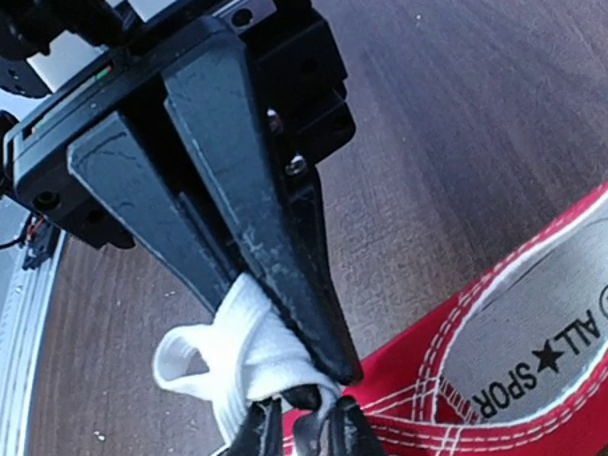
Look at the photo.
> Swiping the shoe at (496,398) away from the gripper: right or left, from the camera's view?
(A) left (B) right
(B)
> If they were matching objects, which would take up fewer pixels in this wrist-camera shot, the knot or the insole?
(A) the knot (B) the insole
(B)
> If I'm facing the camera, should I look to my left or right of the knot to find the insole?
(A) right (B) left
(B)
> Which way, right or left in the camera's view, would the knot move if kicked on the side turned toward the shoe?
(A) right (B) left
(B)
